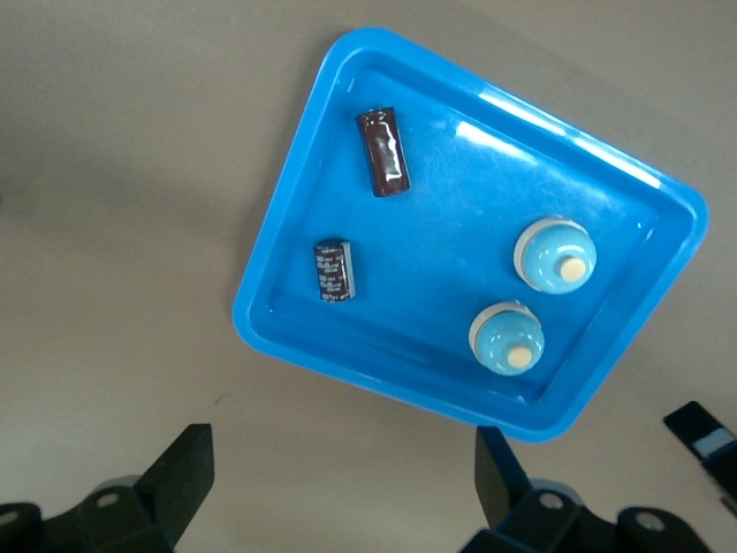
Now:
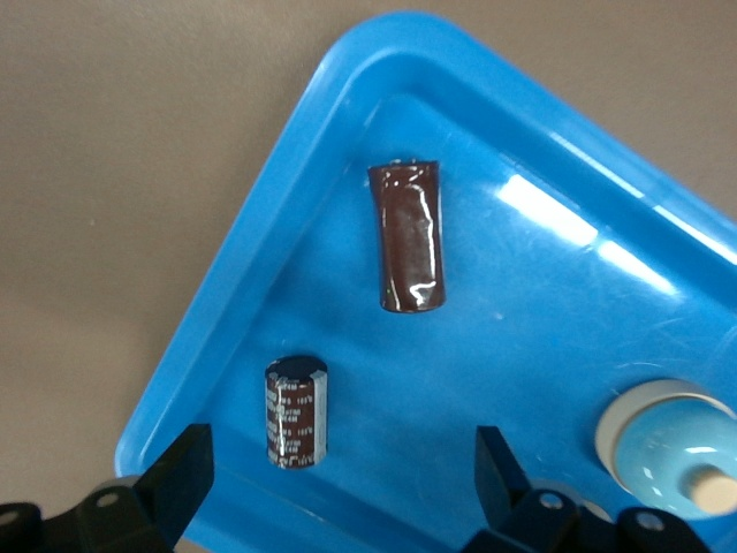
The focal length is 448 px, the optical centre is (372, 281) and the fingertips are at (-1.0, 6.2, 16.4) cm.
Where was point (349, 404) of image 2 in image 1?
[365, 264]
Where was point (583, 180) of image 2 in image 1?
[477, 106]
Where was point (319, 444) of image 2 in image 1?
[351, 286]
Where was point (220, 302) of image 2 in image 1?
[281, 214]
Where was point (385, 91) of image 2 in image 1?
[358, 71]
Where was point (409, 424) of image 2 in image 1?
[402, 270]
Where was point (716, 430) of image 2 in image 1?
[573, 237]
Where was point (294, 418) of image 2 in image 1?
[335, 269]
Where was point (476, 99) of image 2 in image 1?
[410, 70]
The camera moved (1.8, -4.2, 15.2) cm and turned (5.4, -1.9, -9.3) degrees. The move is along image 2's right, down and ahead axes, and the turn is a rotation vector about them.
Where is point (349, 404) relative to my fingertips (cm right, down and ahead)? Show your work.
Match in image 1: (365, 264)
Lens distortion: small
Without the rotation = (365, 264) rotated by (-5.4, 1.9, 9.3) degrees = (379, 306)
Disparity in y = 306 - 404 = -98 px
Pixels from centre = 306 - 281 = 25 px
Depth = (focal length * move down - pixels from centre * move ahead) / disparity = (448 * (-4.2) - 25 * 15.2) / (-98) = (-1881.6 - 380) / (-98) = -2261.6 / (-98) = 23.1 cm
Right of the camera = (x - centre x) * depth / focal length = (349 - 372) * 23.1 / 448 = -1.2 cm
Down from the camera = (y - centre y) * depth / focal length = (404 - 281) * 23.1 / 448 = 6.3 cm
From the fingertips = (right, down, depth) - fingertips = (-1.2, 6.3, 23.1) - (-1.0, 6.2, 16.4) = (-0.2, 0.1, 6.7) cm
Between the fingers? no
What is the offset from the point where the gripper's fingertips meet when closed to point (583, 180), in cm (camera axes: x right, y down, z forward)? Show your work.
Match in image 1: (477, 106)
Lens distortion: small
Without the rotation = (477, 106) rotated by (-5.4, 1.9, 9.3) degrees = (512, 171)
Disparity in x = 512 - 583 = -71 px
Pixels from centre = 512 - 372 = 140 px
Depth = (focal length * move right - pixels from centre * move ahead) / disparity = (448 * 1.8 - 140 * 15.2) / (-71) = (806.4 - 2128) / (-71) = -1321.6 / (-71) = 18.6 cm
Right of the camera = (x - centre x) * depth / focal length = (583 - 372) * 18.6 / 448 = 8.8 cm
Down from the camera = (y - centre y) * depth / focal length = (180 - 281) * 18.6 / 448 = -4.2 cm
From the fingertips = (right, down, depth) - fingertips = (8.8, -4.2, 18.6) - (-1.0, 6.2, 16.4) = (9.8, -10.4, 2.2) cm
Between the fingers? no
